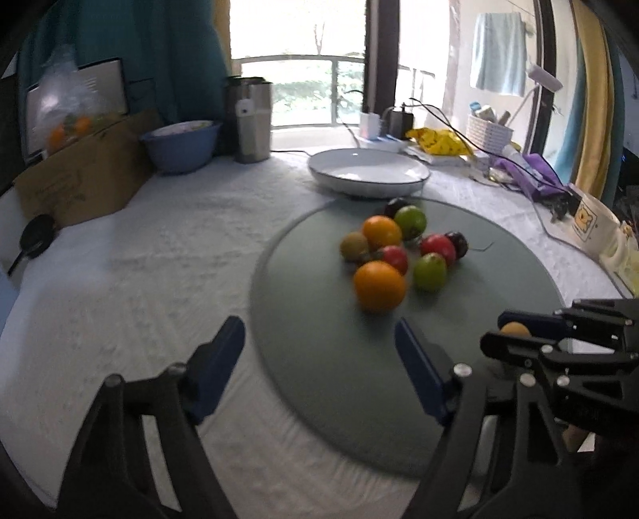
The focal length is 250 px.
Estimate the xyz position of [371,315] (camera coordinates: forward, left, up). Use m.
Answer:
(0.165, -0.038, -0.040)

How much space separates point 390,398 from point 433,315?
0.073 metres

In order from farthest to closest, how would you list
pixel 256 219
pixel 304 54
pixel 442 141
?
1. pixel 304 54
2. pixel 442 141
3. pixel 256 219

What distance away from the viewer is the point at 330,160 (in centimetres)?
37.7

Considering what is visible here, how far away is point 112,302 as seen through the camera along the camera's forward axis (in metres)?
0.160

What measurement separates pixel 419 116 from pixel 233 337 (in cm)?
239.3

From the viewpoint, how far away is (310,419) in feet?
0.365

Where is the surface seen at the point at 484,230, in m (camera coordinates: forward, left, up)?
(0.252, -0.208, 0.035)

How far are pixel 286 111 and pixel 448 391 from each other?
209.6 centimetres

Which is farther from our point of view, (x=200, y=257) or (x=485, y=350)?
(x=200, y=257)

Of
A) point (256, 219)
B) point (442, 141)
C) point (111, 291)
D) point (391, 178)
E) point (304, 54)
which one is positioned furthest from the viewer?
point (304, 54)

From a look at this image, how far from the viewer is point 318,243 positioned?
22.9cm

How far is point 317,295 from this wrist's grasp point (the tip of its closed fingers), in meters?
0.050

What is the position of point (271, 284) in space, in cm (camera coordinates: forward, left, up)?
(18.8, 3.6, -2.0)

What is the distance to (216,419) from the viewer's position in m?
0.108

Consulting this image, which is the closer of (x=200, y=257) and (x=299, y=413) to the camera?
(x=299, y=413)

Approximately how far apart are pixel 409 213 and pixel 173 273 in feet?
0.740

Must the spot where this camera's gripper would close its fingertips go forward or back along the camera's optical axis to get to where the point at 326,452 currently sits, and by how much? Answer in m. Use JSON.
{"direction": "back", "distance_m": 0.033}

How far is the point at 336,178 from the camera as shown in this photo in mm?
275

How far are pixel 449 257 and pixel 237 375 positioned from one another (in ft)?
0.601

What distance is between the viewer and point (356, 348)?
0.146 meters

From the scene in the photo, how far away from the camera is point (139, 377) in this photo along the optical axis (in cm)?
11.7

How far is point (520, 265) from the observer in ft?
0.663

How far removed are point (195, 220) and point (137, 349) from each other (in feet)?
0.557

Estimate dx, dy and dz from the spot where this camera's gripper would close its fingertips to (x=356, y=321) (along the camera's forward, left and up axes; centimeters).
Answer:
(3.1, -2.7, -0.9)

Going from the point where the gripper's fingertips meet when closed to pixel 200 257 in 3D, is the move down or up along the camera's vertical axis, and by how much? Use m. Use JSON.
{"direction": "up", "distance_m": 0.035}

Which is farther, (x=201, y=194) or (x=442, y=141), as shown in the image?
(x=442, y=141)
